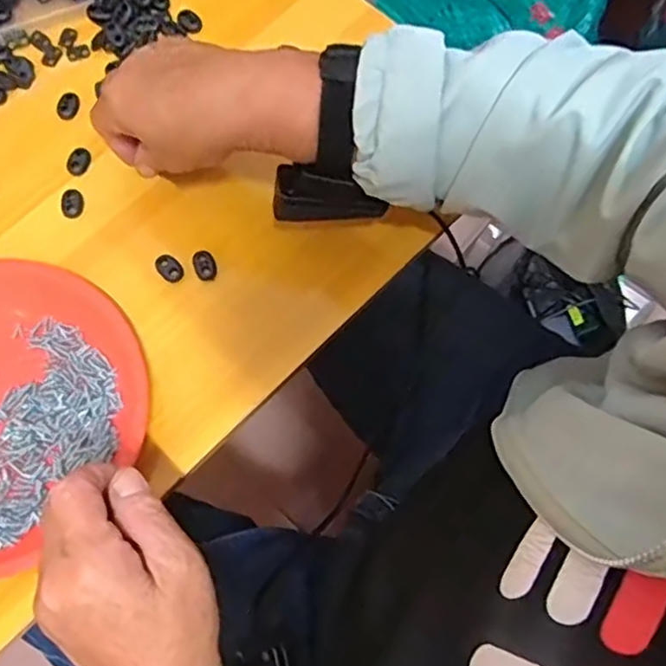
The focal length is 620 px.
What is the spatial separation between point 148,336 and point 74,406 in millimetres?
67

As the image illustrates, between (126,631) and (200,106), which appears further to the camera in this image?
(200,106)

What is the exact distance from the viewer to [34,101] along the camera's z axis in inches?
18.27

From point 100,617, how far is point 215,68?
29.6 centimetres

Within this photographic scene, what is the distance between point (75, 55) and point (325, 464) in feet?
2.01

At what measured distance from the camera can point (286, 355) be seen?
0.42m

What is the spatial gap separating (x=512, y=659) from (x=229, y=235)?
0.33 meters

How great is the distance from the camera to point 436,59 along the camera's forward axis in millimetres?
332

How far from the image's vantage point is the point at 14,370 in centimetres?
38.7

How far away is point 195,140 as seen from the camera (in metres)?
0.37

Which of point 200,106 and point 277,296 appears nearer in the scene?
point 200,106

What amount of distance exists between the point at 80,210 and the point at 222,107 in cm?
14.6

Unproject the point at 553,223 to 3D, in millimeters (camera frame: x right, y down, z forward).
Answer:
(115, -57, 346)

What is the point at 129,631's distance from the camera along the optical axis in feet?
0.83

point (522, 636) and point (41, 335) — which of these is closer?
point (522, 636)

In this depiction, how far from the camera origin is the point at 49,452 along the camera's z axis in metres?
0.37

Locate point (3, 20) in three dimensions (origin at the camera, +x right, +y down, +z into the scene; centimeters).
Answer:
(-25.7, -24.2, 47.4)

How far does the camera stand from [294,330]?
1.400 ft

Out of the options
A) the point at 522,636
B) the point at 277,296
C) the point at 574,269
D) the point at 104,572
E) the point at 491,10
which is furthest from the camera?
the point at 491,10

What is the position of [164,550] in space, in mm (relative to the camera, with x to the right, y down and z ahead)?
(-77, 98, 268)

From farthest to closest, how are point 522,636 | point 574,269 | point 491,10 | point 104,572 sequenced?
1. point 491,10
2. point 574,269
3. point 104,572
4. point 522,636

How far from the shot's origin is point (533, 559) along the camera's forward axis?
239mm

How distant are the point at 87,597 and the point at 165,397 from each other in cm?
16.1
